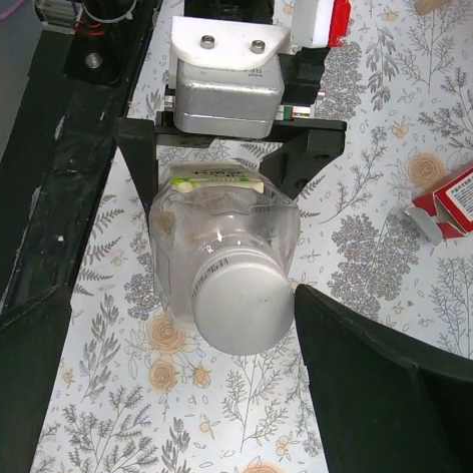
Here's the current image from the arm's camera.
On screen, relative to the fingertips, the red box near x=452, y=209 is higher.
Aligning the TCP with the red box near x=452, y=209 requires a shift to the right.
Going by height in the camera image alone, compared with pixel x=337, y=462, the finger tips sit higher.
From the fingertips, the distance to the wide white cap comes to 23 mm.
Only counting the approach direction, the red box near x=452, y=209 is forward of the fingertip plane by 185 mm.
